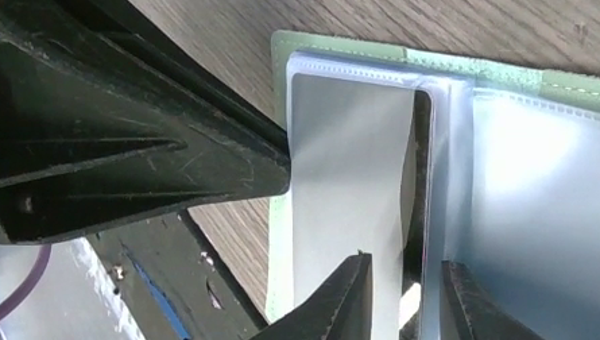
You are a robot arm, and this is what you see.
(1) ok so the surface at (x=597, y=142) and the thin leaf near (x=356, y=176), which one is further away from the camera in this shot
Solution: The thin leaf near (x=356, y=176)
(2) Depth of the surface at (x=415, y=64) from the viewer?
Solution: 14.9 centimeters
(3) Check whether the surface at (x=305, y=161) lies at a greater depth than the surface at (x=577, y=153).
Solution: Yes
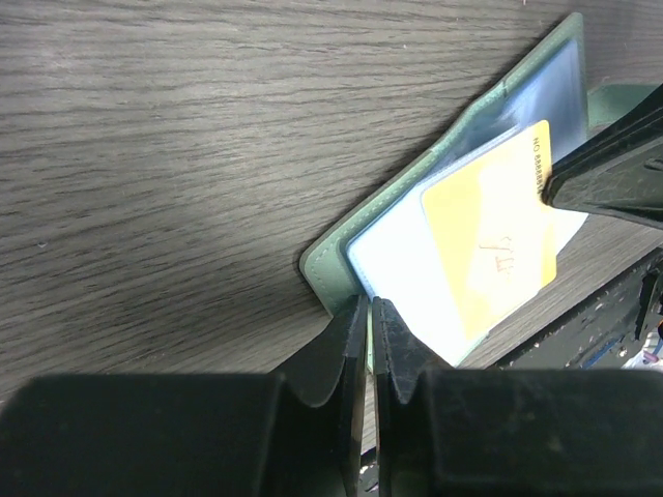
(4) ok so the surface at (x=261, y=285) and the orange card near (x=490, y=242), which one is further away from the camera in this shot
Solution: The orange card near (x=490, y=242)
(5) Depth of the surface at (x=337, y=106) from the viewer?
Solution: 12.6 centimeters
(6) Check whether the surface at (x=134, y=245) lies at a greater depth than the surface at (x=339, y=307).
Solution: No
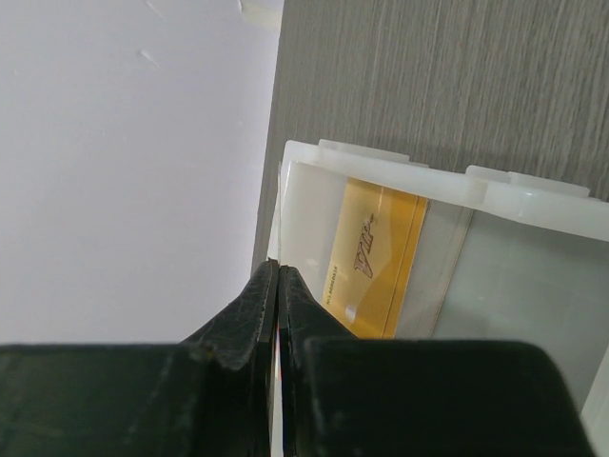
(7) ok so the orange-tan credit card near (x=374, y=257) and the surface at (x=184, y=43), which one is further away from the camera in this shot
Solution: The surface at (x=184, y=43)
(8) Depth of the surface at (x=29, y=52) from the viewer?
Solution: 31.8 centimeters
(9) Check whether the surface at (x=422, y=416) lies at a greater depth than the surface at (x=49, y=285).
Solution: No
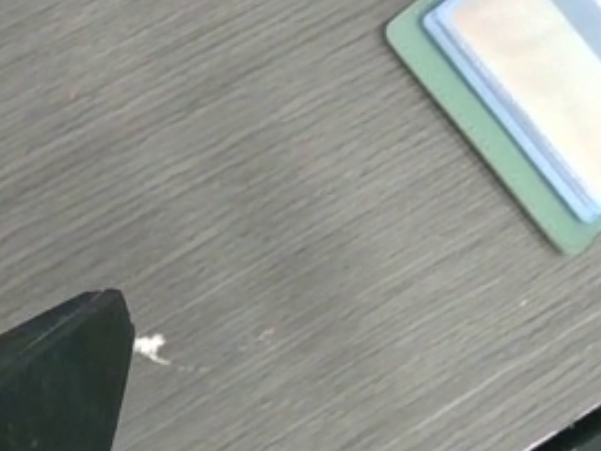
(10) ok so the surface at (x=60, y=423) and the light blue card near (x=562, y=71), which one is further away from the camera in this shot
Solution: The light blue card near (x=562, y=71)
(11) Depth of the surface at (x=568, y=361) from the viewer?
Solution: 33.6 centimeters
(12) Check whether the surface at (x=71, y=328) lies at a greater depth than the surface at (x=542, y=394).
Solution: No
